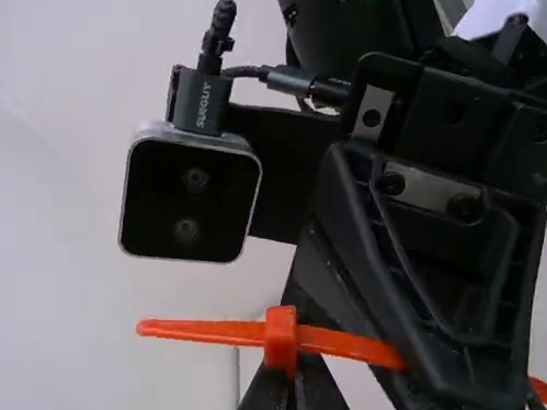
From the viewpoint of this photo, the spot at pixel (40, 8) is 30.8 inches away.
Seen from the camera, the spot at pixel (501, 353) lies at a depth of 2.9 inches.
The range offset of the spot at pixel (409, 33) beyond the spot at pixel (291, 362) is 4.8 inches.
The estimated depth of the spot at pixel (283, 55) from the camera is 33.2 inches.
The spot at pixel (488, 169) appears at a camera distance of 4.9 inches.
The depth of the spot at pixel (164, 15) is 31.6 inches.
